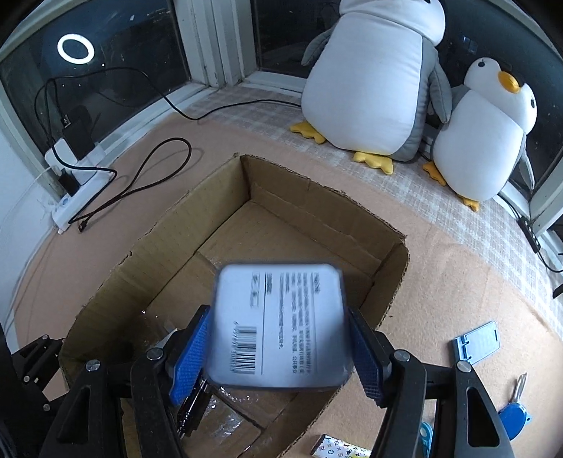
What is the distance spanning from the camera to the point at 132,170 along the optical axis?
0.987ft

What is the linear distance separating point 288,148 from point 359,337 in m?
0.270

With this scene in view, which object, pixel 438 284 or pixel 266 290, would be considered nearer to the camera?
pixel 266 290

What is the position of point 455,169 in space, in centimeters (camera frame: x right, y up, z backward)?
(22.6, 8.4, -22.9)

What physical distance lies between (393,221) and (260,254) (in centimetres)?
15.0

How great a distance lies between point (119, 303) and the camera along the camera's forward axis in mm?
154

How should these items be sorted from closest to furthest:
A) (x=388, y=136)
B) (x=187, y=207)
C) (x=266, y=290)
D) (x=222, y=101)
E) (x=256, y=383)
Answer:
1. (x=256, y=383)
2. (x=266, y=290)
3. (x=187, y=207)
4. (x=388, y=136)
5. (x=222, y=101)

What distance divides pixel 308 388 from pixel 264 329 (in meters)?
0.035

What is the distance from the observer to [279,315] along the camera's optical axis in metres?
0.104

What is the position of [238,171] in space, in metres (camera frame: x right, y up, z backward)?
(-0.040, 0.055, -0.211)

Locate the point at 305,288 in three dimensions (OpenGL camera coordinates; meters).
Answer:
(0.012, -0.029, -0.110)

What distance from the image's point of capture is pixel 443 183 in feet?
0.870

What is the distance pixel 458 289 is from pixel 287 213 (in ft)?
0.666

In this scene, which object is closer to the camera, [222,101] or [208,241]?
[208,241]

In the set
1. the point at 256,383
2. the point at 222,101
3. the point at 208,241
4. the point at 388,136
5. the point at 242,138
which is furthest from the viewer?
the point at 222,101

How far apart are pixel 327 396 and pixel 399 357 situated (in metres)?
0.060

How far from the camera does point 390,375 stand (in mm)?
62

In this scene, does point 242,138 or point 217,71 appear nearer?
point 242,138

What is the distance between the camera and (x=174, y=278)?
0.201m

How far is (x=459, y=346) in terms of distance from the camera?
149 mm

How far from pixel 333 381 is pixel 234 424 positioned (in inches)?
4.41

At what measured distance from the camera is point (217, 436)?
121 mm

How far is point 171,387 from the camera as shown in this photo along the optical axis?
56 mm
